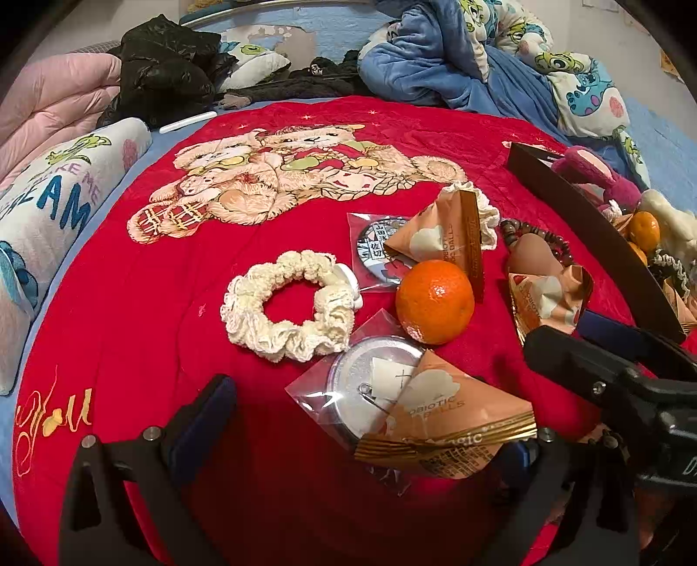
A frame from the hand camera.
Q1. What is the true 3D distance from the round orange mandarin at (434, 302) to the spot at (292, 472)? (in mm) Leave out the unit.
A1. 85

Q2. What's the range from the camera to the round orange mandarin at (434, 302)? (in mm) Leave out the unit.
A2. 103

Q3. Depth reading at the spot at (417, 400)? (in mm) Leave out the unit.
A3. 87

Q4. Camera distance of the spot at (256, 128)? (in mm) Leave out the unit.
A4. 343

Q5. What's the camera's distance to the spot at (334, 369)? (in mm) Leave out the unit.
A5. 107

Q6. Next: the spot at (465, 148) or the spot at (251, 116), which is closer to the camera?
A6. spot at (465, 148)

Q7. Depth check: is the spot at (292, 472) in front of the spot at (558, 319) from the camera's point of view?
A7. yes

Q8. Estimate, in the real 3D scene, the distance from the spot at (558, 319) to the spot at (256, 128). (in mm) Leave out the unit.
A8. 448

